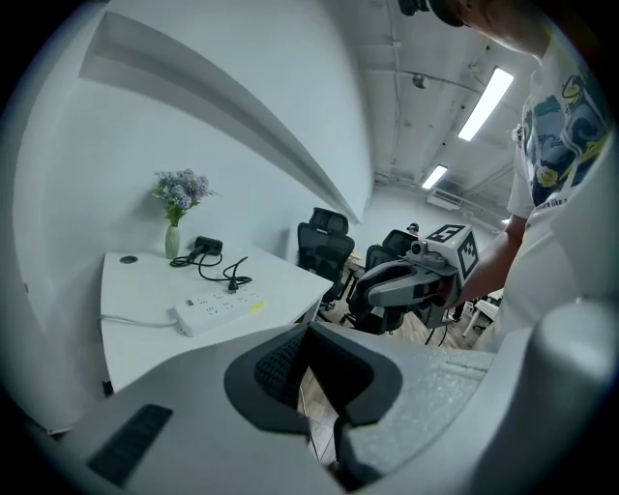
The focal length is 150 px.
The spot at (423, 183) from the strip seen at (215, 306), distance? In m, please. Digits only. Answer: 5.41
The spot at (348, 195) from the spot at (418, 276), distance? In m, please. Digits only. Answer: 2.33
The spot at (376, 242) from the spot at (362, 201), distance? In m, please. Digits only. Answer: 1.69
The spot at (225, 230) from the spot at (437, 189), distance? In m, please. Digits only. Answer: 5.27
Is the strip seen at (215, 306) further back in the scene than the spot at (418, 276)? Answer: yes
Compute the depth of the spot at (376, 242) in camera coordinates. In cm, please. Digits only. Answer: 463
